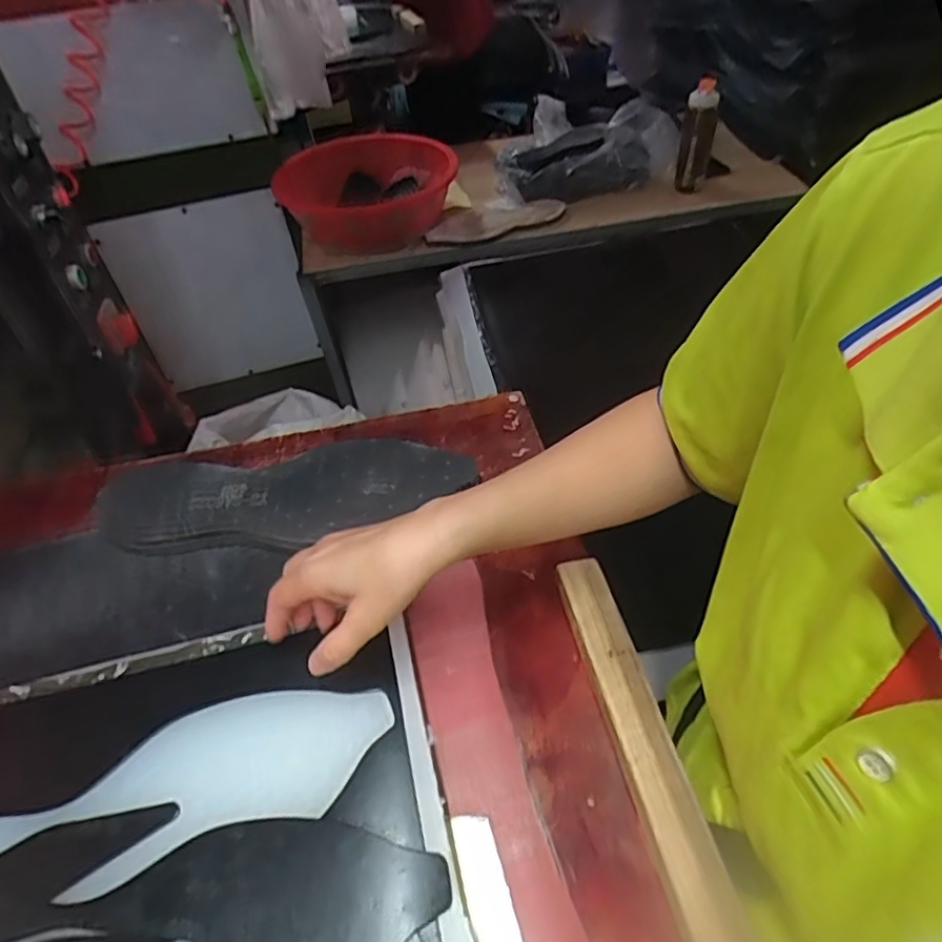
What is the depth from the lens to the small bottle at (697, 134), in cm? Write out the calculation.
Edge pixels: (709, 75), (685, 193)
Physical size across the line of sight ~ 26.9 cm
Size in the image = sqrt((709 - 685)**2 + (193 - 75)**2) = 120 px
Focal length ~ 630 px
Depth = focal length * physical size / size in the image = 630 * 26.9 / 120 = 141.2 cm
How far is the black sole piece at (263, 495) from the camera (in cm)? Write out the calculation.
Edge pixels: (97, 522), (479, 478)
Physical size across the line of sight ~ 35.0 cm
Size in the image = sqrt((479 - 97)**2 + (522 - 478)**2) = 385 px
Depth = focal length * physical size / size in the image = 630 * 35.0 / 385 = 57.3 cm
